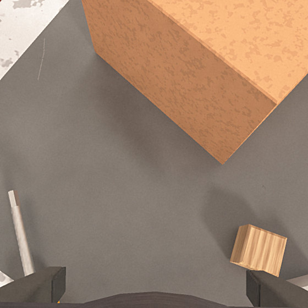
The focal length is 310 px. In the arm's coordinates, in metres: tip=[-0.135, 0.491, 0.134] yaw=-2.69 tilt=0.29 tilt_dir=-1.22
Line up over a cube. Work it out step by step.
Cube: at (258, 249)
Where the gripper would land: (153, 272)
Offset right in the picture ≈ 0.057 m
Offset up in the picture ≈ 0.014 m
Picture right, in the arm's axes = (cos(yaw), sin(yaw)) = (cos(-2.69), sin(-2.69)) = (-0.900, -0.436)
Picture up, in the arm's axes = (-sin(yaw), cos(yaw)) = (0.436, -0.900)
Move = offset right × picture right + offset up × picture up = 0.057 × (-0.900, -0.436) + 0.014 × (0.436, -0.900) = (-0.045, -0.037) m
Target = tip + move = (-0.135, 0.491) + (-0.045, -0.037) = (-0.180, 0.454) m
Distance to move = √((-0.045)² + (-0.037)²) = 0.058 m
Lined up before moving (within 0.02 m)? 0.058 ≥ 0.02, so no
